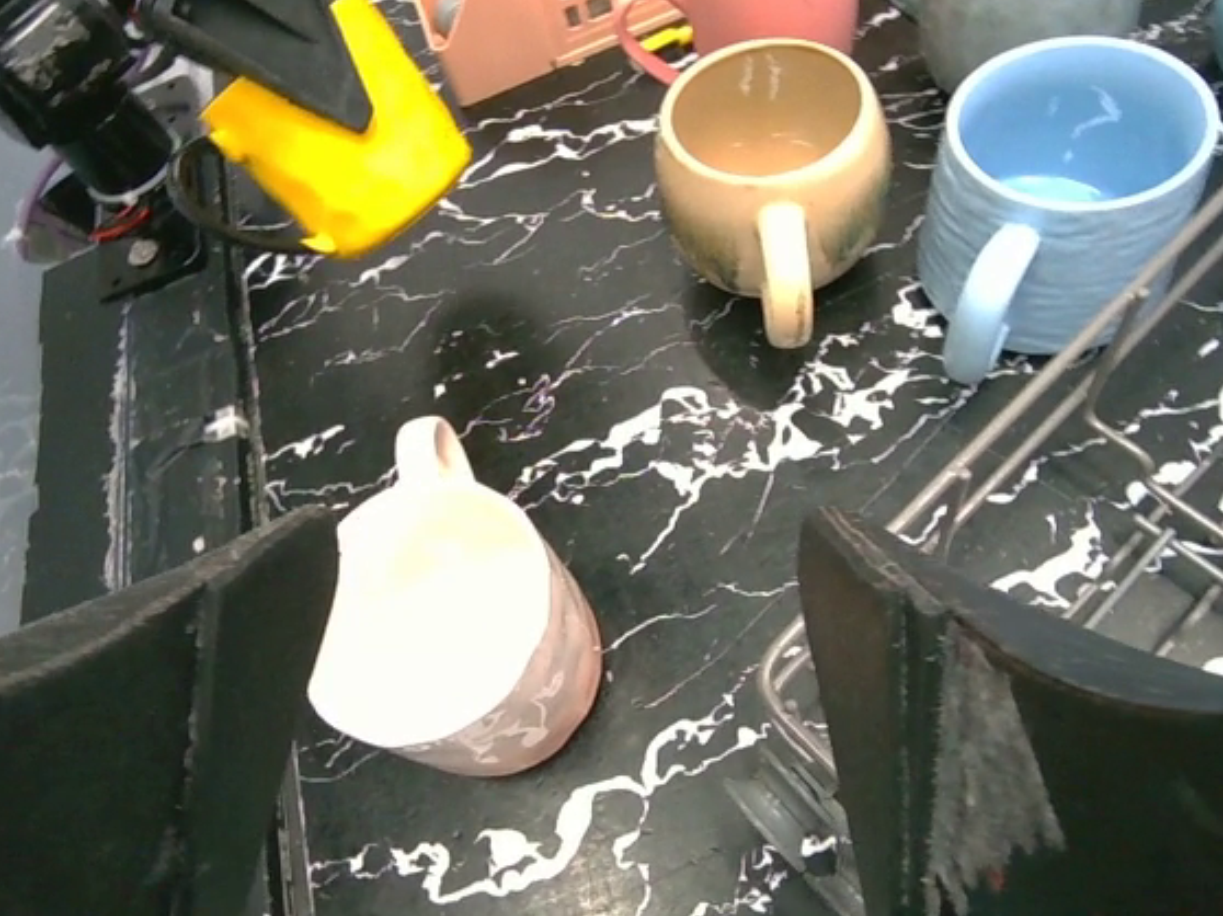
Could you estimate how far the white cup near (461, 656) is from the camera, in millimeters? 286 mm
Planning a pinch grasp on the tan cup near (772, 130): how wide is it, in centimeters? 10.7 cm
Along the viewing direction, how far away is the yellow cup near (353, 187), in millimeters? 355 mm
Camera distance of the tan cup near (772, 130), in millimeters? 393 mm
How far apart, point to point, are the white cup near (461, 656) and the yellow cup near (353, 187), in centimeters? 19.7 cm
